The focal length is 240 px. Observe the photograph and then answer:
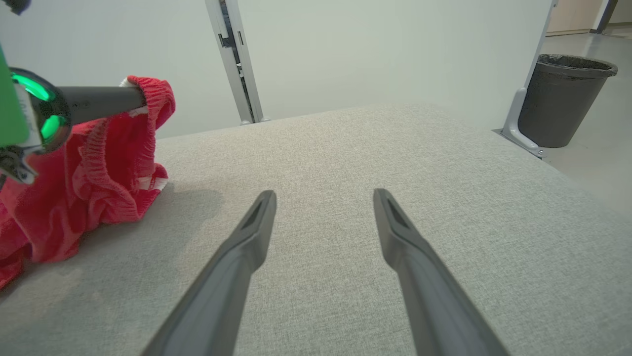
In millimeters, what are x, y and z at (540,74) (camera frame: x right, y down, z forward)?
(805, -368, 839)

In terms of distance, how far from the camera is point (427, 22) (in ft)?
2.421

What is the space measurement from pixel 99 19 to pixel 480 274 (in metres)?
0.963

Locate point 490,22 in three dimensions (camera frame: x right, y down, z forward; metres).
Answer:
(0.559, -0.496, 0.756)

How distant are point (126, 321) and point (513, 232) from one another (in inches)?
13.27

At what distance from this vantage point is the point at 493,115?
0.959 meters

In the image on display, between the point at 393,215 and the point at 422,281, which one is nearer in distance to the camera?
the point at 422,281

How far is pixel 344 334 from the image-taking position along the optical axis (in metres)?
0.171

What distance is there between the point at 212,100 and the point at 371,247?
754 millimetres

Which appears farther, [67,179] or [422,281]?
[67,179]

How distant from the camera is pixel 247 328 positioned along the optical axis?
6.98 inches

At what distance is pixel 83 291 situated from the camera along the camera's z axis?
20.3 centimetres

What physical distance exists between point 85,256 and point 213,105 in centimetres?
65.6

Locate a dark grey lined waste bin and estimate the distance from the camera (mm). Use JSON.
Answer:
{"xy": [568, 104], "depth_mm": 830}

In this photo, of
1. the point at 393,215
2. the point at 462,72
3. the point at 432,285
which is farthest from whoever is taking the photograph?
the point at 462,72

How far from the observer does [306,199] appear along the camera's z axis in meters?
0.270

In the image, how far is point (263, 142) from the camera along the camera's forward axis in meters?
0.390

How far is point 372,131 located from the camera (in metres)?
0.389
